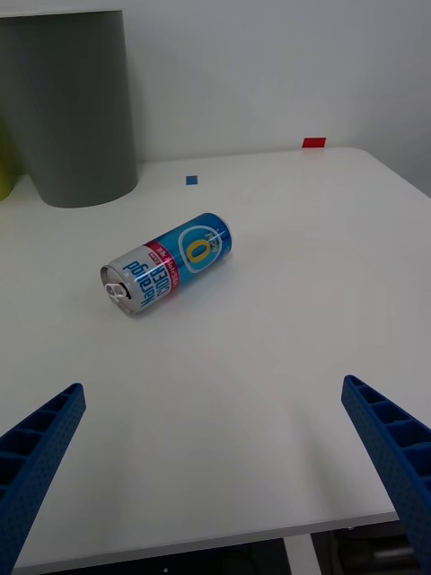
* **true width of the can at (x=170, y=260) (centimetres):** 5
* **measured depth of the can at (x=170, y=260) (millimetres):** 327
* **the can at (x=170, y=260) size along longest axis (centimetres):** 14
